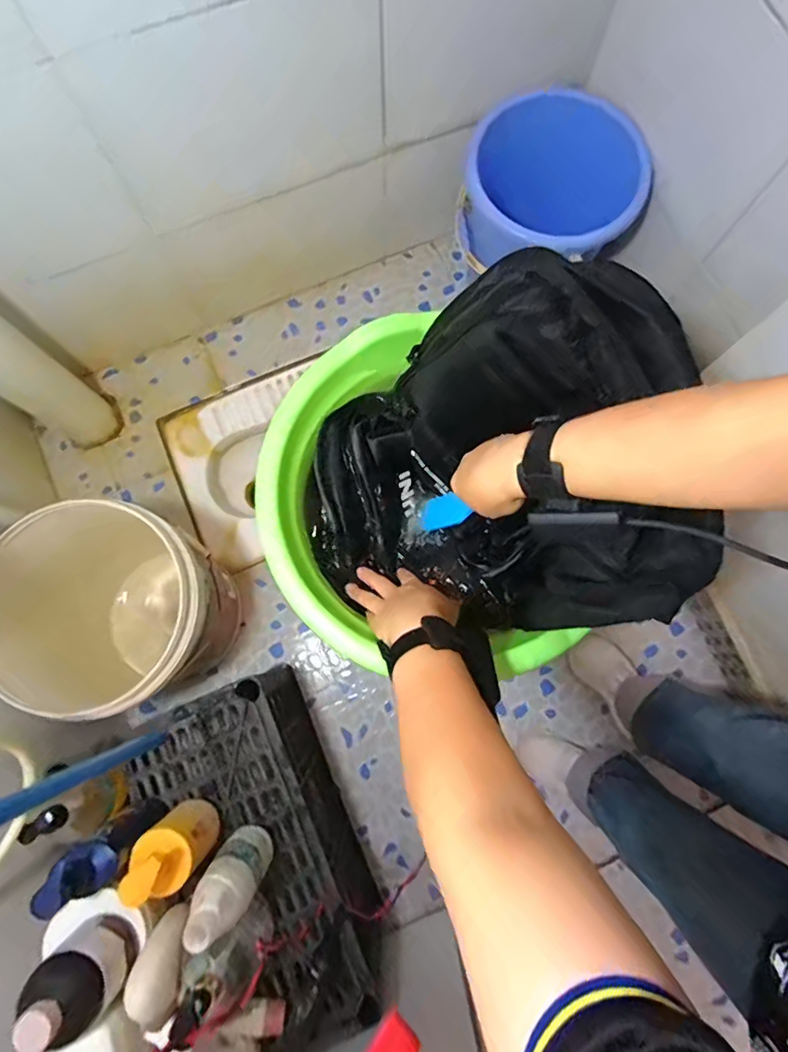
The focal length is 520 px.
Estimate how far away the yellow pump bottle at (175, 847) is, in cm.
67.8
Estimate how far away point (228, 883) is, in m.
0.622
